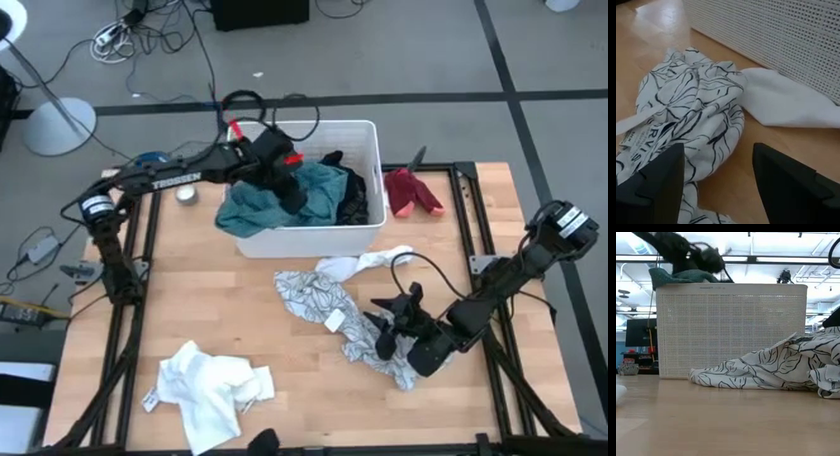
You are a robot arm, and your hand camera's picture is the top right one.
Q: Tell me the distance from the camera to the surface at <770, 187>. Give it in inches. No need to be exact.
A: The distance between the lens and the surface at <770, 187> is 3in.
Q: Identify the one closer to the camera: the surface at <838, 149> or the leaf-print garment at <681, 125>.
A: Measured from the camera, the closer of the surface at <838, 149> and the leaf-print garment at <681, 125> is the leaf-print garment at <681, 125>.
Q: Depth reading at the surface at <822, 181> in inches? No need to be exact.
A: Looking through the camera, the surface at <822, 181> is about 3in away.
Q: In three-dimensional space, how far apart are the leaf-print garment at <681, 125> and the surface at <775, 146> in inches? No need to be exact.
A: The distance from the leaf-print garment at <681, 125> to the surface at <775, 146> is 4in.
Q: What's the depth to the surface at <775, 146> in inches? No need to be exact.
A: The camera depth at the surface at <775, 146> is 8in.
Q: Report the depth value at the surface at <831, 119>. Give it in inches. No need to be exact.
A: From the lens, the surface at <831, 119> is about 8in away.
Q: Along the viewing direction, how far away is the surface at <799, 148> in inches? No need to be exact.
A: From where the picture was taken, the surface at <799, 148> is about 8in away.
